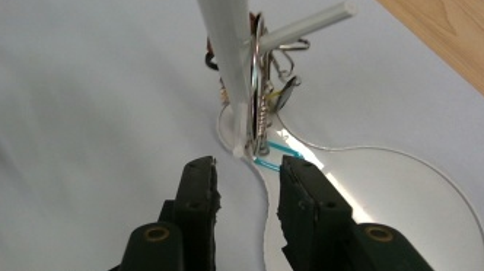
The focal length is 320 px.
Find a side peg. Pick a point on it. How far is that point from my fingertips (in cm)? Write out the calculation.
Where the fingertips would meet: pixel (246, 182), depth ≈ 11.2 cm
Side peg: pixel (306, 26), depth ≈ 13.8 cm
Forward = object depth − fingertip depth = 13.8 − 11.2 = 2.6 cm
Right of the fingertips ≈ 2.9 cm
Down from the fingertips ≈ -6.7 cm
Straight-line distance = √(forward² + right² + down²) = √(2.6² + 2.9² + (-6.7)²) = 7.7 cm
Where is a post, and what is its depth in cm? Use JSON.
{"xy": [229, 57], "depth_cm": 15.3}
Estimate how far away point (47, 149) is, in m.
0.327
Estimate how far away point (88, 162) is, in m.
0.316
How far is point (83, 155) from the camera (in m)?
0.319
